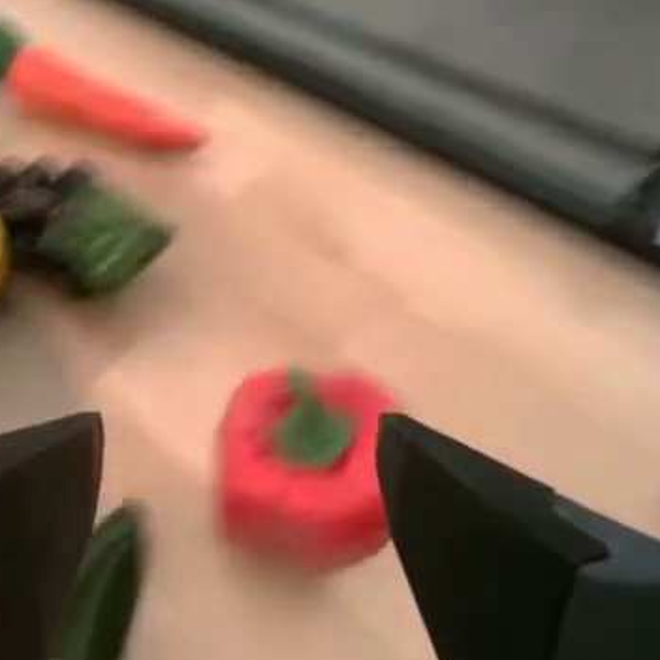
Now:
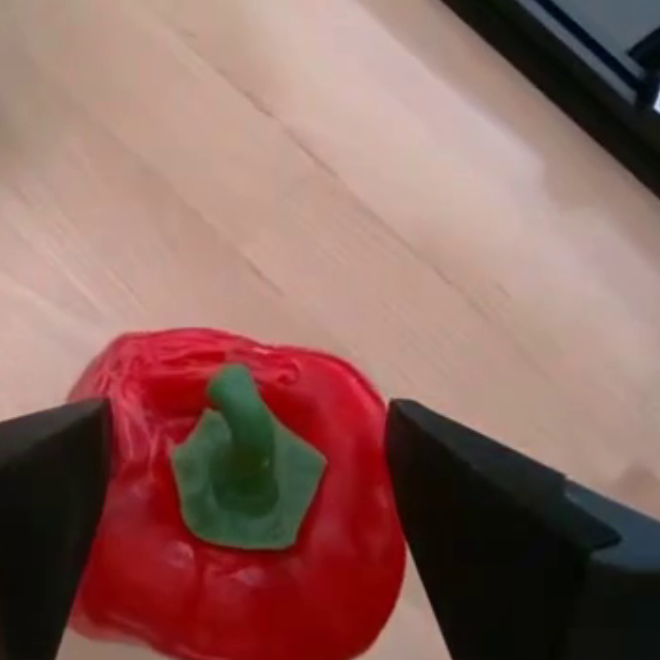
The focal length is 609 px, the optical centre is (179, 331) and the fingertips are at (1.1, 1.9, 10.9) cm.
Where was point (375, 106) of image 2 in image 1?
[421, 254]
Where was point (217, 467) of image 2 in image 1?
[296, 427]
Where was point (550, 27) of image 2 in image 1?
[540, 184]
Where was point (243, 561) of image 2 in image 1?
[309, 473]
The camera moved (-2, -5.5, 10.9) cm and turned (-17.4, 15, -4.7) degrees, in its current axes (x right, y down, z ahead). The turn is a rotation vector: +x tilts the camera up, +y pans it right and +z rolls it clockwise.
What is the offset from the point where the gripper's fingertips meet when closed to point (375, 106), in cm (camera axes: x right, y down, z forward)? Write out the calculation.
Same point in image 1: (421, 254)
Lens distortion: small
Without the rotation = (421, 254) rotated by (17.4, -15, 4.7) degrees = (275, 79)
Shift in x = 275 - 375 = -100 px
Pixels from centre = 275 - 179 = 96 px
Depth = (focal length * move right - pixels from centre * move ahead) / shift = (609 * (-2) - 96 * 10.9) / (-100) = (-1218 - 1046.4) / (-100) = -2264.4 / (-100) = 22.6 cm
Right of the camera = (x - centre x) * depth / focal length = (375 - 179) * 22.6 / 609 = 7.3 cm
Down from the camera = (y - centre y) * depth / focal length = (106 - 331) * 22.6 / 609 = -8.3 cm
From the fingertips = (right, down, depth) - fingertips = (7.3, -8.3, 22.6) - (1.1, 1.9, 10.9) = (6.2, -10.2, 11.7) cm
Between the fingers? no
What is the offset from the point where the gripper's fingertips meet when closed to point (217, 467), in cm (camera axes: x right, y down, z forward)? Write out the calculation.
Same point in image 1: (296, 427)
Lens distortion: small
Without the rotation = (296, 427) rotated by (17.4, -15, 4.7) degrees = (133, 242)
Shift in y = 242 - 467 = -225 px
Pixels from centre = 242 - 331 = -89 px
Depth = (focal length * move down - pixels from centre * move ahead) / shift = (609 * (-5.5) - (-89) * 10.9) / (-225) = (-3349.5 - (-970.1)) / (-225) = -2379.4 / (-225) = 10.6 cm
Right of the camera = (x - centre x) * depth / focal length = (217 - 179) * 10.6 / 609 = 0.7 cm
Down from the camera = (y - centre y) * depth / focal length = (467 - 331) * 10.6 / 609 = 2.4 cm
From the fingertips = (right, down, depth) - fingertips = (0.7, 2.4, 10.6) - (1.1, 1.9, 10.9) = (-0.4, 0.5, -0.3) cm
Between the fingers? yes
